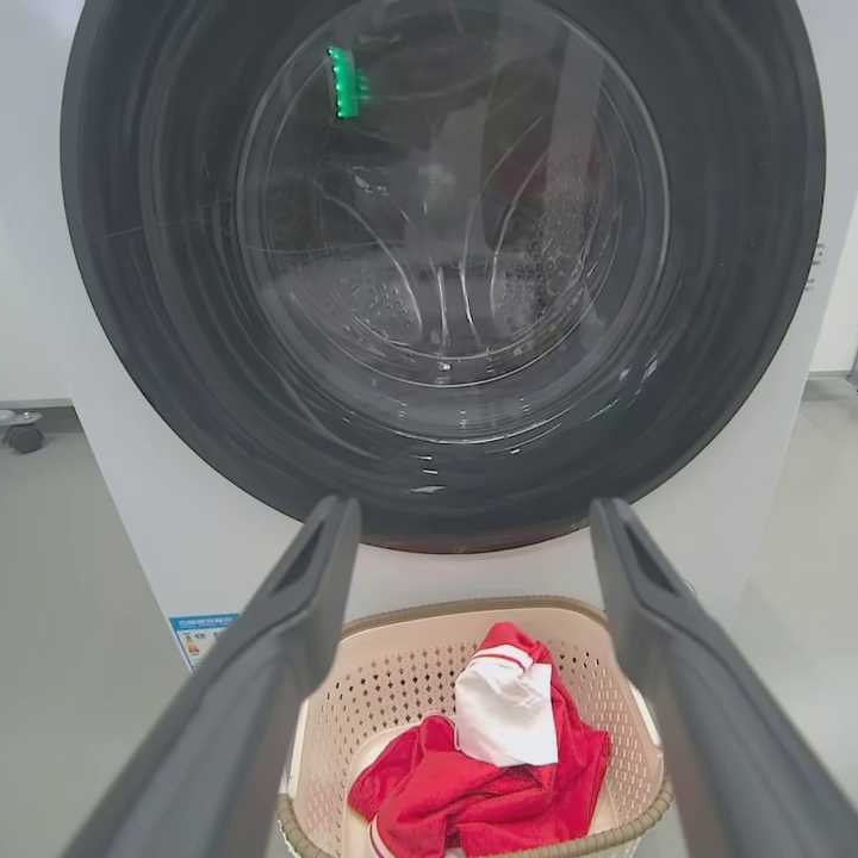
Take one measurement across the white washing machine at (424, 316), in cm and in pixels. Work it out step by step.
Actual span: about 56.8 cm
Endpoints: (41, 316), (820, 316)
Span in pixels = 820 - 41 = 779 px
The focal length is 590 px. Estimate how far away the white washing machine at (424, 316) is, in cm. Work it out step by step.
Depth = focal length * actual span / span in pixels = 590 * 56.8 / 779 = 43.0 cm
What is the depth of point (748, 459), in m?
0.519
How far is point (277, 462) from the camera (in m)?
0.432
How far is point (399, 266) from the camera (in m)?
0.449
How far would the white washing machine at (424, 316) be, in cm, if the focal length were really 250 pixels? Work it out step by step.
Depth = focal length * actual span / span in pixels = 250 * 56.8 / 779 = 18.2 cm
